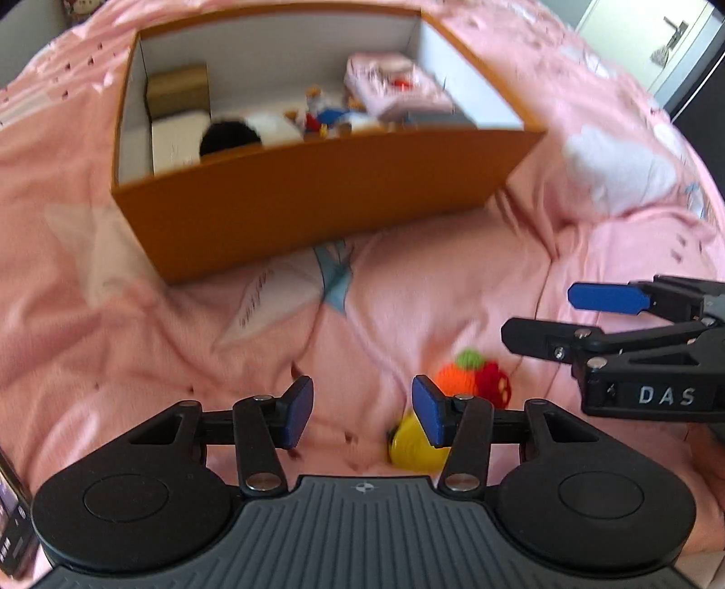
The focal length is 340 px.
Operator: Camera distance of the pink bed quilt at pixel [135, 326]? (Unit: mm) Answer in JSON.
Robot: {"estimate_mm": 173}
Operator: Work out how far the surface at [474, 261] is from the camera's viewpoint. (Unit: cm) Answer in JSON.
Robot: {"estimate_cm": 26.5}
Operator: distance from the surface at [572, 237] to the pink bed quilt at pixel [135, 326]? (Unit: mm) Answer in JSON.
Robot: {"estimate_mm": 382}
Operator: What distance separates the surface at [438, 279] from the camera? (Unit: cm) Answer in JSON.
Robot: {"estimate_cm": 25.2}
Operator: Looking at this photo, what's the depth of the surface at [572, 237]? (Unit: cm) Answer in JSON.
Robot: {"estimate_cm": 29.3}
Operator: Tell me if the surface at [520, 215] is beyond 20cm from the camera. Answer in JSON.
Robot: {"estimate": true}
